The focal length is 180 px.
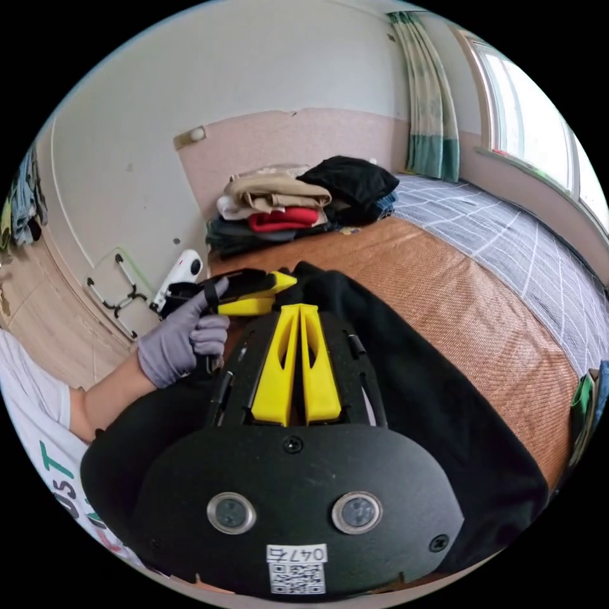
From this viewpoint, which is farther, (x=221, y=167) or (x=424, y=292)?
(x=221, y=167)

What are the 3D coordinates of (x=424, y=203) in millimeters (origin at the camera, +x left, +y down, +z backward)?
(-587, -531, -683)

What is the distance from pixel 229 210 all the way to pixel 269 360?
18.39 inches

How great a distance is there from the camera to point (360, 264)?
0.419 metres

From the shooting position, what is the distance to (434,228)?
1.632 feet

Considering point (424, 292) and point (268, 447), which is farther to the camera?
point (424, 292)

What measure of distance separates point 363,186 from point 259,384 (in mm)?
598

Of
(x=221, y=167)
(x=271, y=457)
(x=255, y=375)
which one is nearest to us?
(x=271, y=457)

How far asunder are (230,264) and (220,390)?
19.91 inches

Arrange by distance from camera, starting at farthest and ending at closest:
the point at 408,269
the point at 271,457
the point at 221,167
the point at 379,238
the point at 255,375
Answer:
1. the point at 221,167
2. the point at 379,238
3. the point at 408,269
4. the point at 255,375
5. the point at 271,457

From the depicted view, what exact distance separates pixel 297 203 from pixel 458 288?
0.461 metres

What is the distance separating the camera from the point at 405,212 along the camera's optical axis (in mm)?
600

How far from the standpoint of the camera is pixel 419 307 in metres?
0.314

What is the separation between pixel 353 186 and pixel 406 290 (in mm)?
363

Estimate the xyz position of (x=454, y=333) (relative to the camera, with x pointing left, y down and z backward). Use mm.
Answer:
(-276, 45, -263)

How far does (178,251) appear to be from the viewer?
1052 mm

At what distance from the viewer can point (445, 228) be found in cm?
49.8

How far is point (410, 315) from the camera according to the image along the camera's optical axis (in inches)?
12.05

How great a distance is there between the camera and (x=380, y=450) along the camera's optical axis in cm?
4.2

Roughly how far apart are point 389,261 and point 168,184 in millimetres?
1312

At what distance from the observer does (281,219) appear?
447 mm

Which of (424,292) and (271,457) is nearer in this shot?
(271,457)

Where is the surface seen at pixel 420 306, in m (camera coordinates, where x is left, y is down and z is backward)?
(-0.229, -0.005, -0.315)
